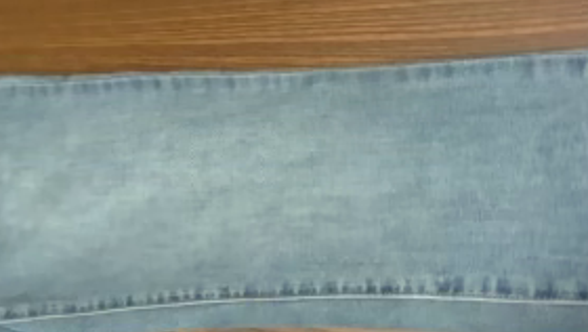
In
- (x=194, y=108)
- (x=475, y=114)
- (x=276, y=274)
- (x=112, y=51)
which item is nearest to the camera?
(x=475, y=114)

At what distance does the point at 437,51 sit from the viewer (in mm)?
452

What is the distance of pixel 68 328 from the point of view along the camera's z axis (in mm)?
536

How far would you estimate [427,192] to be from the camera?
1.455 ft

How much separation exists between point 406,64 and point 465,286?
0.143 meters

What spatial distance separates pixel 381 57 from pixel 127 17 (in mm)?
220

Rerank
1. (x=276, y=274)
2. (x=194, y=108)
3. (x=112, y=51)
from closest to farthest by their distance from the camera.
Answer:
(x=276, y=274) < (x=194, y=108) < (x=112, y=51)

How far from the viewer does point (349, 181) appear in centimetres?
46.3

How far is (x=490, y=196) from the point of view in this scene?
1.409 ft

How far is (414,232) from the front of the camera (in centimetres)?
44.3

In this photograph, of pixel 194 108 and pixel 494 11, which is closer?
pixel 494 11

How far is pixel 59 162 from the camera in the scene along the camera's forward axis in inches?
22.19

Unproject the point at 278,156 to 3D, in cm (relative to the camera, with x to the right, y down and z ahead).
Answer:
(-1.3, -0.7, 48.5)

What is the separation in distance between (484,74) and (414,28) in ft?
0.177

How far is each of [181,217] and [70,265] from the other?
0.114m

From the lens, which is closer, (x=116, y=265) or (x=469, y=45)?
(x=469, y=45)

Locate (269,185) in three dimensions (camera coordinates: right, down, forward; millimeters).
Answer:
(-19, 14, 485)

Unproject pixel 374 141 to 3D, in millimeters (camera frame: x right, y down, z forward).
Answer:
(50, -16, 460)

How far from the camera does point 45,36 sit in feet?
1.937

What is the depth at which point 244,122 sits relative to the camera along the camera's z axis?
0.499 metres

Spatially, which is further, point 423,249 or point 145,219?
point 145,219

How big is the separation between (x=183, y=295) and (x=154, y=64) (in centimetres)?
18.4

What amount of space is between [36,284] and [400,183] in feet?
1.038
